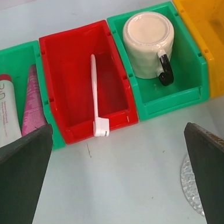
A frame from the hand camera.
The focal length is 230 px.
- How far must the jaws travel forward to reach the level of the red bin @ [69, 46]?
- Approx. 10.0 in.
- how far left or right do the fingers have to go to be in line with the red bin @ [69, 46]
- From here, 3.8 in to the left.
